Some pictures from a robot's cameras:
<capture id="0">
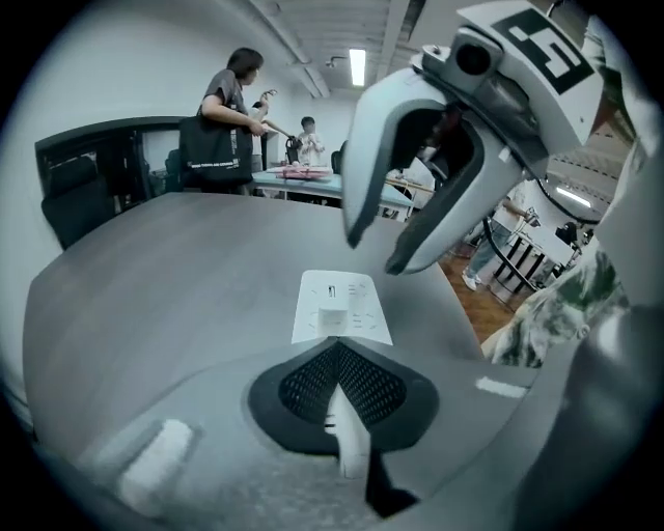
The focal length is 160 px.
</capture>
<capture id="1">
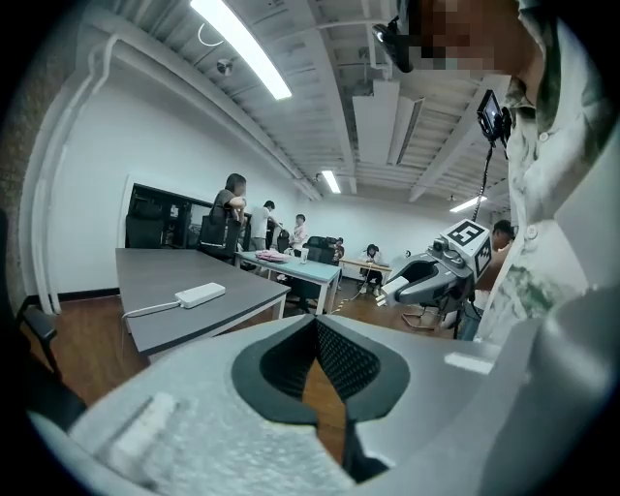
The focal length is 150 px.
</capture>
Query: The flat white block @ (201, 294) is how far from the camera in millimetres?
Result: around 481 millimeters
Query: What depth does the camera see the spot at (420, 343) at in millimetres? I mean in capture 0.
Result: around 145 millimeters
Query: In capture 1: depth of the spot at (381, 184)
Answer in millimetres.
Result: around 3754 millimeters
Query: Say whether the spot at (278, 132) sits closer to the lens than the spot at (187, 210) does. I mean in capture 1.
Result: no
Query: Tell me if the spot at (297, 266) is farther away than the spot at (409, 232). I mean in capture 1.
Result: no
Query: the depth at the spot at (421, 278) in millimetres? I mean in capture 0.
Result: around 244 millimeters
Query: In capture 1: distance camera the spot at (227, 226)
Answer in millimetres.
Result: around 1351 millimeters
